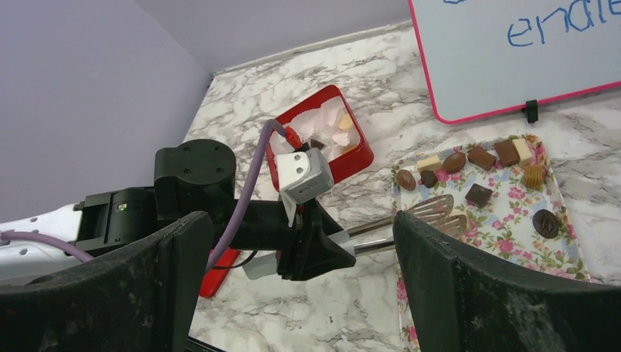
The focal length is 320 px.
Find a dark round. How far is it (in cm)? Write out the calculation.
Position in the image: (544, 219)
Opposite edges: (538, 233), (555, 215)
Apparent size = sqrt((555 - 538)**2 + (233 - 215)**2) = 25 px
Real size ~ 2.8 cm
Distance from the camera = focal length * real size / apparent size = 320 * 2.8 / 25 = 35.8 cm
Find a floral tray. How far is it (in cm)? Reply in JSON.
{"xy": [501, 234], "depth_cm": 41.5}
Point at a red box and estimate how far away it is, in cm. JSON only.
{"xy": [354, 160], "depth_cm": 54.9}
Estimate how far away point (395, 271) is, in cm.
46.1
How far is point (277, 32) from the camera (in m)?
0.861
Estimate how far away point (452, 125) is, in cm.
52.9
